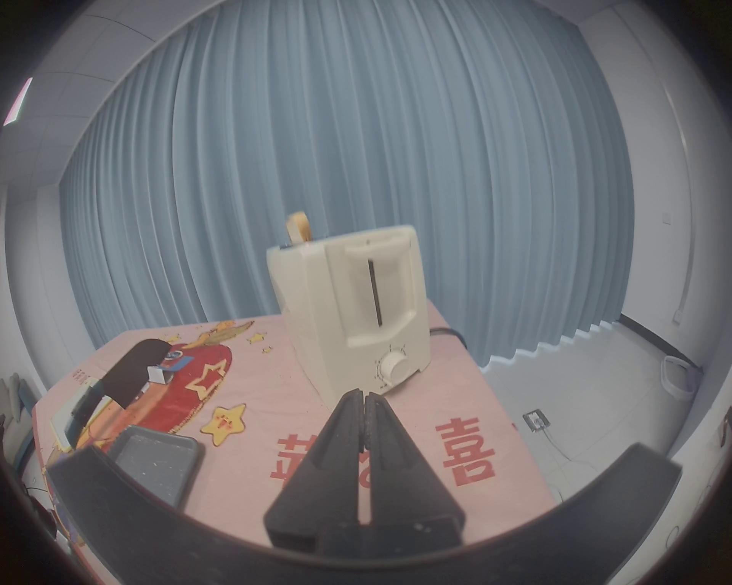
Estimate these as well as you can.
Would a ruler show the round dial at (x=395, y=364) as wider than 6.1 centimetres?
No
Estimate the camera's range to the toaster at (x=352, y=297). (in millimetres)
154 millimetres
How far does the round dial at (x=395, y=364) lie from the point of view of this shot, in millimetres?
168 millimetres
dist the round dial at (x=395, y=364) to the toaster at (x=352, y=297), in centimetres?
7 centimetres
